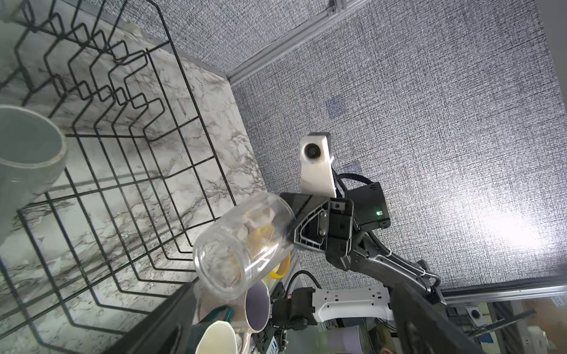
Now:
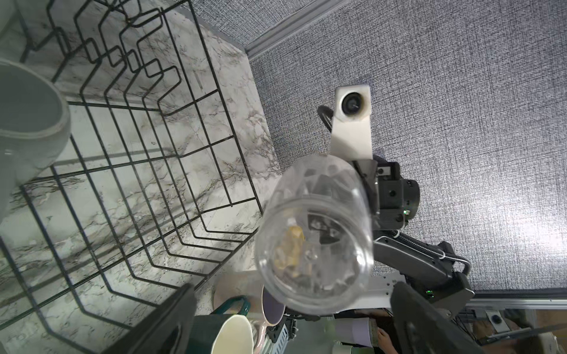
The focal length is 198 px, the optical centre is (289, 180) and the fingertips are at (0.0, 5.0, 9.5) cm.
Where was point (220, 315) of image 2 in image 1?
[205, 323]
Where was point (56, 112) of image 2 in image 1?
[57, 145]
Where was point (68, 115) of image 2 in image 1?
[66, 147]
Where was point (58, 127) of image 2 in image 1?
[58, 157]
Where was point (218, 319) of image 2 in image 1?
[202, 327]
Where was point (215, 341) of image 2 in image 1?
[198, 345]
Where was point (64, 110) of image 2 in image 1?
[63, 143]
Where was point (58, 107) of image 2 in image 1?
[58, 141]
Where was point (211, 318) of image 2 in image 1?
[196, 325]
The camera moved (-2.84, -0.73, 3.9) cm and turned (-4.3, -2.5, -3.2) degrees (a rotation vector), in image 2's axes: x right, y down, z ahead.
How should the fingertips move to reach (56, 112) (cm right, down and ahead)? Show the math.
Same point in image 1: (57, 145)
Lens distortion: small
With the camera's turn undone = (57, 145) rotated by (4.3, 2.5, 3.2) degrees = (75, 119)
Parallax in x = 75 - 56 = 19 px
Pixels from centre = 75 - 289 = -214 px
Depth = (focal length * move right - pixels from centre * move ahead) / parallax = (198 * (-2.84) - (-214) * 3.9) / 19 = (-562.32 - (-834.6)) / 19 = 272.28 / 19 = 14.3 cm
Right of the camera: about -16.9 cm
Down from the camera: about -4.6 cm
Offset = (right, down, depth) - fingertips = (-16.9, -4.6, 14.3) - (0.0, 5.0, 9.5) = (-16.9, -9.6, 4.8) cm
Is that point where the fingertips would close? no
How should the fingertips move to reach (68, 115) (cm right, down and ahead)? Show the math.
Same point in image 1: (66, 147)
Lens distortion: small, but non-square pixels can throw off triangulation
Estimated depth: about 15.4 cm
Right of the camera: about -17.2 cm
Down from the camera: about -4.7 cm
Offset = (right, down, depth) - fingertips = (-17.2, -4.7, 15.4) - (0.0, 5.0, 9.5) = (-17.2, -9.7, 5.9) cm
Is that point where the fingertips would close? no
